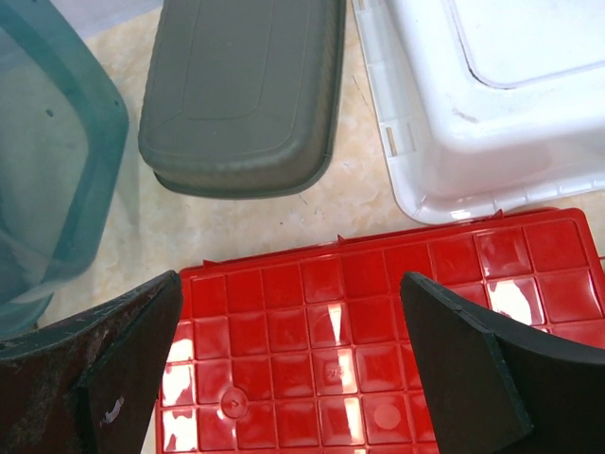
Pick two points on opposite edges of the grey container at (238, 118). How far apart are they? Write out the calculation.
Physical span ≈ 24.3 cm
Opposite edges: (145, 90), (338, 102)
Span in the image = √((338 - 145)² + (102 - 90)²) = 193 px
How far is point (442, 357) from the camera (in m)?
0.108
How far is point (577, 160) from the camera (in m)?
0.313
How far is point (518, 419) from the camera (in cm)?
7.2
